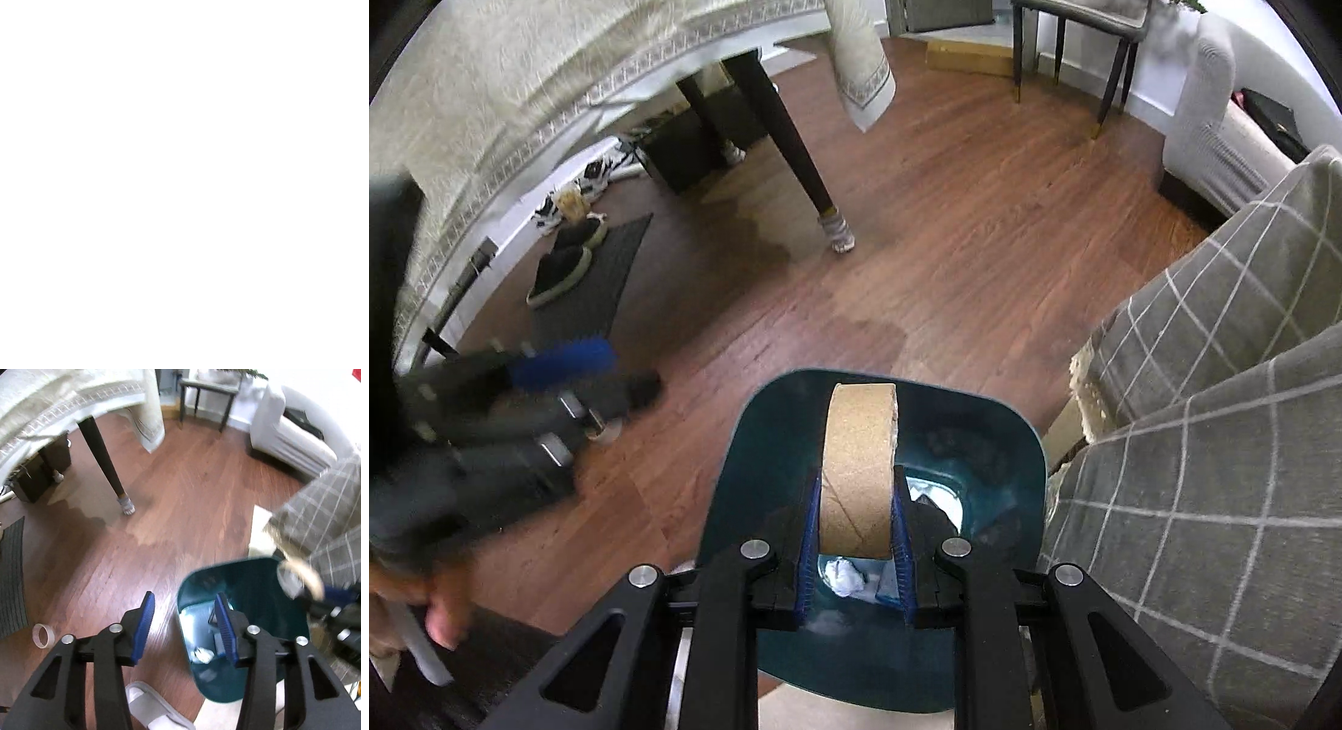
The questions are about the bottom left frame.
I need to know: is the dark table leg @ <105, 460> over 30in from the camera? No.
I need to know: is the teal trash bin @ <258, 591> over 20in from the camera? No.
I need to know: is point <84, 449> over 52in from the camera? No.
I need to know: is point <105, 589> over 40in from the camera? No.
